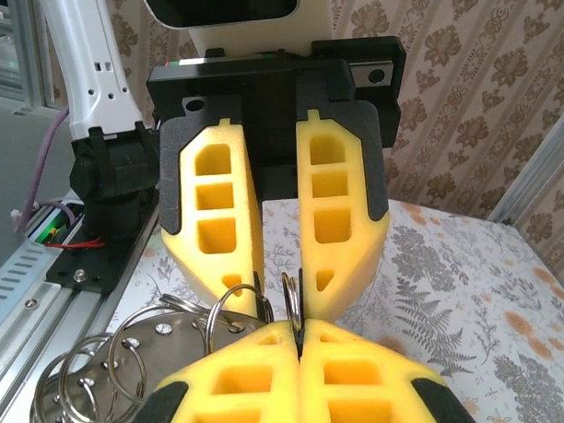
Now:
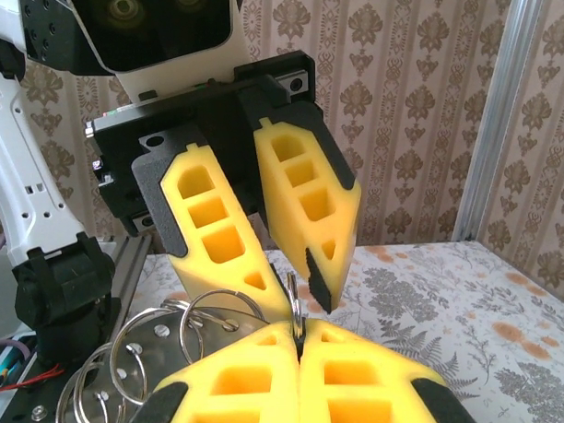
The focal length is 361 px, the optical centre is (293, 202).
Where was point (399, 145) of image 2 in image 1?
[470, 108]
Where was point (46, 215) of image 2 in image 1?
[110, 96]
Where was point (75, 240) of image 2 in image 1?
[133, 127]
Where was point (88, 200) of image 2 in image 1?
[143, 85]
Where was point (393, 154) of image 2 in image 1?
[461, 116]
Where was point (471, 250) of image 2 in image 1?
[506, 234]
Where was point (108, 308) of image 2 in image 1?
[150, 197]
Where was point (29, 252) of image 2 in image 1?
[90, 130]
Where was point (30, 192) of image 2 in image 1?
[99, 69]
